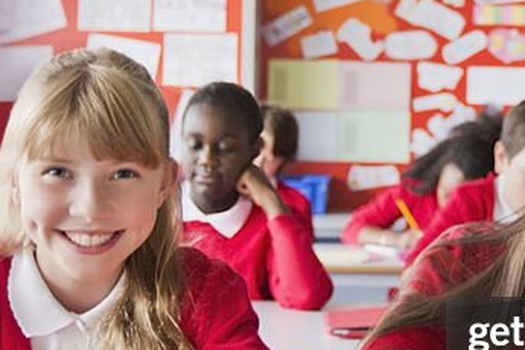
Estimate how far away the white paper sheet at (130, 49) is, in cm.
520.5
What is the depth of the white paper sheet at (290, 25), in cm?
522.7
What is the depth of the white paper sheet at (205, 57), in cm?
517.2
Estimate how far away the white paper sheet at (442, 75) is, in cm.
522.7
